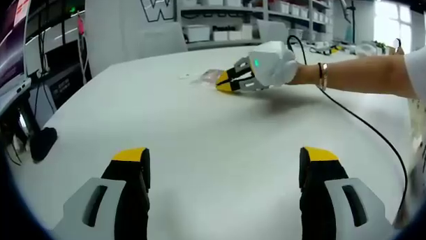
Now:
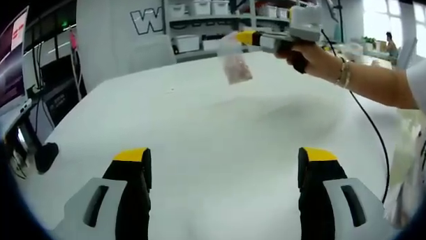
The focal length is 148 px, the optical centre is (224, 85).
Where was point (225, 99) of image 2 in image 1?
hidden
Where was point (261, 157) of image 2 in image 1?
[291, 151]
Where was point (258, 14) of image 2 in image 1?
[271, 9]
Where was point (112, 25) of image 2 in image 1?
[121, 11]
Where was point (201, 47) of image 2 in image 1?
[211, 38]
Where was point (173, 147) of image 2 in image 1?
[191, 138]
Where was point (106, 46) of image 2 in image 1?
[114, 32]
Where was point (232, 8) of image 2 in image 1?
[244, 1]
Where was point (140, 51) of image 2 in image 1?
[149, 37]
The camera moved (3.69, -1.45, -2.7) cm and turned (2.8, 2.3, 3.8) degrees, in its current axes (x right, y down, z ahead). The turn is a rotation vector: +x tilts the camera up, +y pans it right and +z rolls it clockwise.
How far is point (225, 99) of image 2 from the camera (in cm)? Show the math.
Match in image 1: hidden, so can't triangulate
Estimated depth ≈ 42.5 cm
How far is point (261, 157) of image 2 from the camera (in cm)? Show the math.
Match in image 1: (291, 151)
Lens distortion: too large to triangulate
Estimated depth ≈ 20.4 cm
